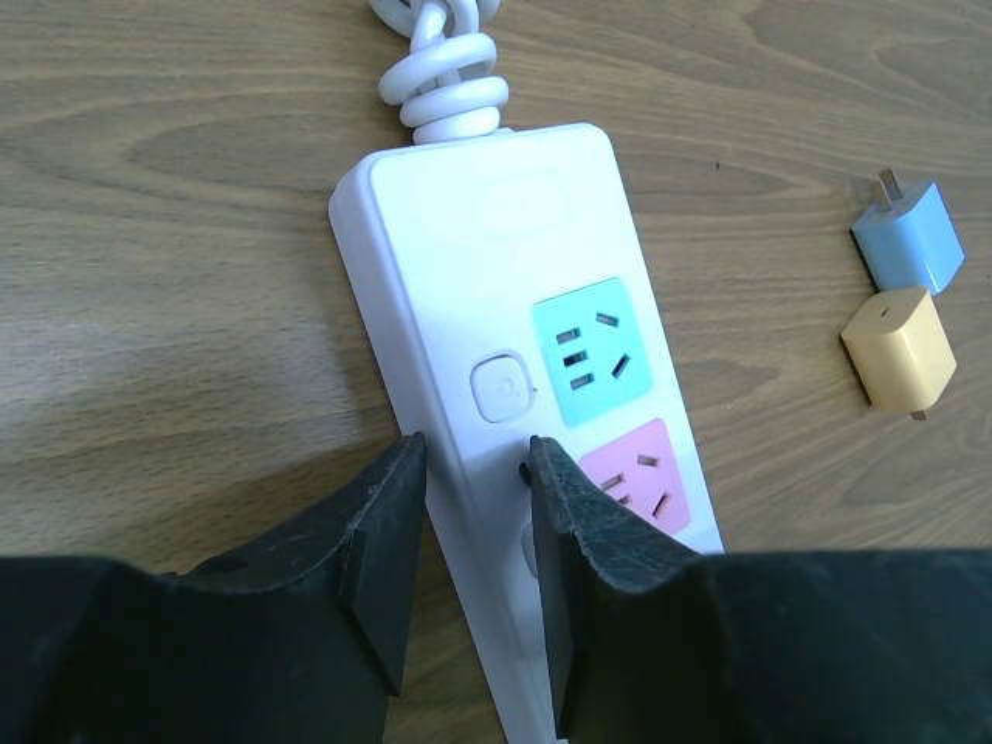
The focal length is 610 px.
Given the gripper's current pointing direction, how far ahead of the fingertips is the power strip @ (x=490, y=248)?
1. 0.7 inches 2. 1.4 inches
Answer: 2. 1.4 inches
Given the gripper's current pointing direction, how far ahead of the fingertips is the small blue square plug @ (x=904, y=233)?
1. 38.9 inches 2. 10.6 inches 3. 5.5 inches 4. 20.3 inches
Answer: 3. 5.5 inches
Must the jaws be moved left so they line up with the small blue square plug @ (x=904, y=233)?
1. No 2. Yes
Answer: 1. No
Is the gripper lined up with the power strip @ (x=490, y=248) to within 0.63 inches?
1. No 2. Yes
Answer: 1. No
